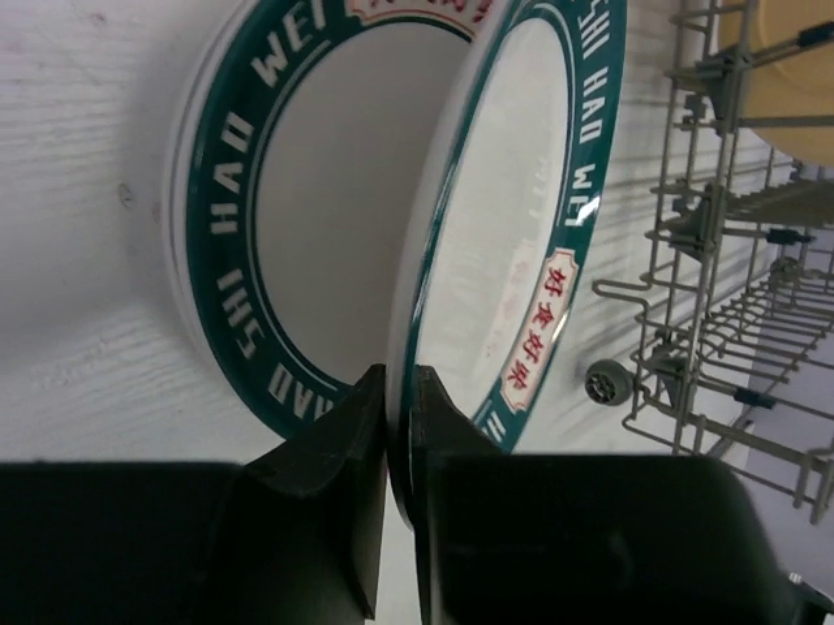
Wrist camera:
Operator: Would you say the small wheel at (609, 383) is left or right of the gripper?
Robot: Right
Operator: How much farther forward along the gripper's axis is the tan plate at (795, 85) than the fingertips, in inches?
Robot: 8 inches
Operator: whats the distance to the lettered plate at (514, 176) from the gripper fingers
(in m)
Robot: 0.11 meters
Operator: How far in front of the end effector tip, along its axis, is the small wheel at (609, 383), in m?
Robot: 0.12 meters
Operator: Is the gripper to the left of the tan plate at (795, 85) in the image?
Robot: Yes
